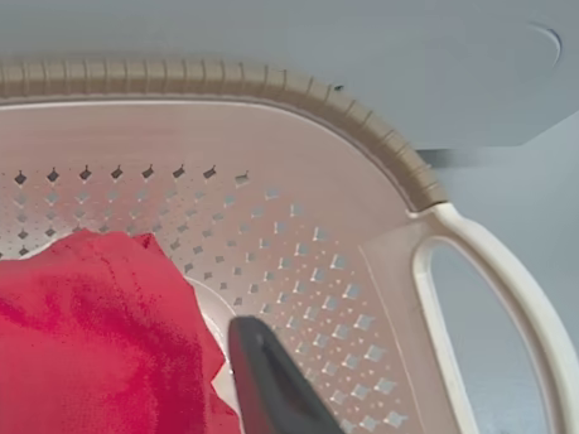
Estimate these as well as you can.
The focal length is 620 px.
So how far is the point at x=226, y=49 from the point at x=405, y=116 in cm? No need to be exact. Roughly 12 centimeters
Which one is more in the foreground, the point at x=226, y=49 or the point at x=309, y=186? The point at x=309, y=186
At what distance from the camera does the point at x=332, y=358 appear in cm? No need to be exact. Roughly 21 centimeters
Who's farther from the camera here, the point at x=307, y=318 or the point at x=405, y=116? The point at x=405, y=116
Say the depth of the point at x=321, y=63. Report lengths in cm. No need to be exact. Roughly 27 centimeters
